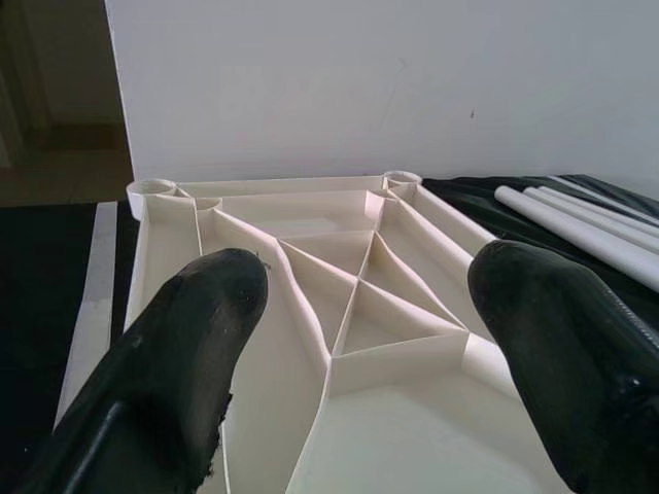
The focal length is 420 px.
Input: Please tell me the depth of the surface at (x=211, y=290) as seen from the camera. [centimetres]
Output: 8 centimetres
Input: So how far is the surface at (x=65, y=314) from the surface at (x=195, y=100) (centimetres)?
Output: 33 centimetres
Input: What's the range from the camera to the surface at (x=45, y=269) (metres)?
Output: 0.37 metres
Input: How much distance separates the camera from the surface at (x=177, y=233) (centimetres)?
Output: 43 centimetres
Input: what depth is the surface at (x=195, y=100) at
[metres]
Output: 0.54 metres
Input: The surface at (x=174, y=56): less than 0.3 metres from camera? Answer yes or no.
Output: no
